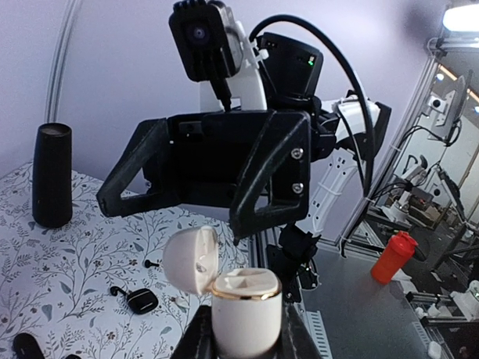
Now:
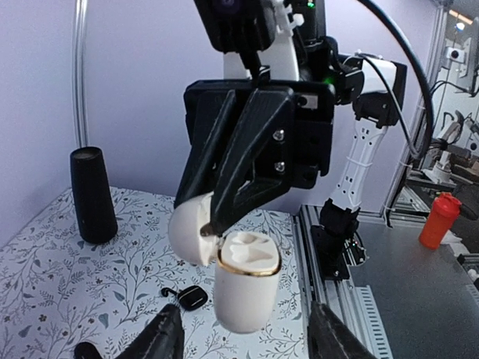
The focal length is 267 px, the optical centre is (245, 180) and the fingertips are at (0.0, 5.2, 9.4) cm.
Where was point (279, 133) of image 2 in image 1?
[297, 151]
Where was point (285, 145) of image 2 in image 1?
[303, 165]
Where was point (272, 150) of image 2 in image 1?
[289, 169]
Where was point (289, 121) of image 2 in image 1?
[307, 141]
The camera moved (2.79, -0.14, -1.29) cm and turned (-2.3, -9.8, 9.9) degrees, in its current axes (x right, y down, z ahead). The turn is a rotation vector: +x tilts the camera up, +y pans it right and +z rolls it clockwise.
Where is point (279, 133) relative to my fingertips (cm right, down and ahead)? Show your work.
Match in image 1: (297, 151)
Lens distortion: small
Corrected for the turn = (297, 151) rotated by (2.3, 9.8, -9.9) degrees = (340, 125)
Parallax in x = 340 - 279 = 61 px
Pixels from centre = 340 - 245 = 95 px
Depth = (focal length × move right - pixels from centre × move ahead) / parallax = (267 × 2.79 - 95 × (-1.29)) / 61 = (744.93 - (-122.55)) / 61 = 867.48 / 61 = 14.2 cm
Right of the camera = (x - centre x) × depth / focal length = (279 - 245) × 14.2 / 267 = 1.8 cm
Down from the camera = (y - centre y) × depth / focal length = (133 - 180) × 14.2 / 267 = -2.5 cm
Offset = (right, down, depth) - fingertips = (1.8, -2.5, 14.2) - (0.0, 5.2, 9.4) = (1.8, -7.7, 4.8) cm
Is that point where the fingertips would close? no
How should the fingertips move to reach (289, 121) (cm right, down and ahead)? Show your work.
Match in image 1: (307, 141)
Lens distortion: small
Corrected for the turn = (307, 141) rotated by (2.3, 9.8, -9.9) degrees = (349, 113)
Parallax in x = 349 - 289 = 60 px
Pixels from centre = 349 - 245 = 104 px
Depth = (focal length × move right - pixels from centre × move ahead) / parallax = (267 × 2.79 - 104 × (-1.29)) / 60 = (744.93 - (-134.16)) / 60 = 879.09 / 60 = 14.7 cm
Right of the camera = (x - centre x) × depth / focal length = (289 - 245) × 14.7 / 267 = 2.4 cm
Down from the camera = (y - centre y) × depth / focal length = (121 - 180) × 14.7 / 267 = -3.2 cm
Offset = (right, down, depth) - fingertips = (2.4, -3.2, 14.7) - (0.0, 5.2, 9.4) = (2.4, -8.4, 5.3) cm
Is that point where the fingertips would close? no
